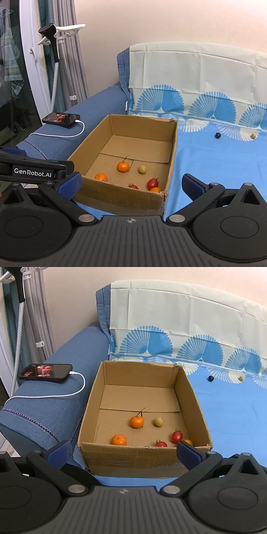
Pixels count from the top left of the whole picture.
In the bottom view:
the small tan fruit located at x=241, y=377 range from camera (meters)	0.732
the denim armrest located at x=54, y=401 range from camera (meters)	0.360
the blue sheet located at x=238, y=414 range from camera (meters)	0.553
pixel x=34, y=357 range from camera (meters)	0.802
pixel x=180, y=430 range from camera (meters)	0.429
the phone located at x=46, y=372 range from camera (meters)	0.407
